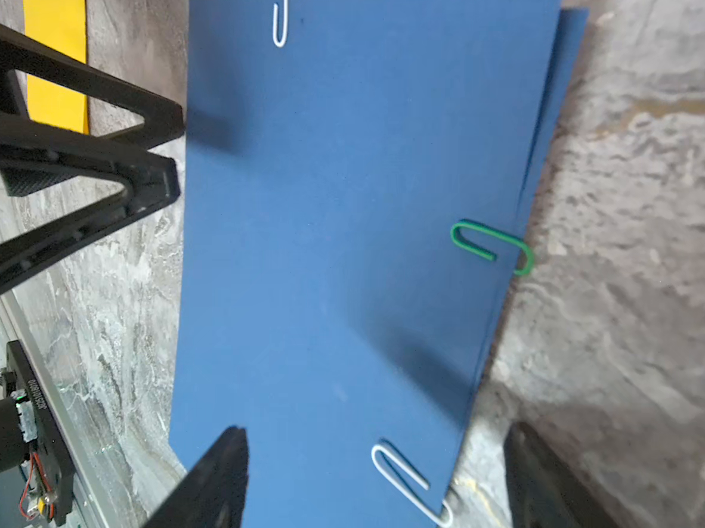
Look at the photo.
The silver paperclip at [444, 520] is, relative to the gripper in this image, on the right.
In this shot, the vertical image direction of the silver paperclip at [444, 520] with respect to the green paperclip at [476, 249] is down.
Looking at the green paperclip at [476, 249], you'd find the gripper off to the left in this shot.
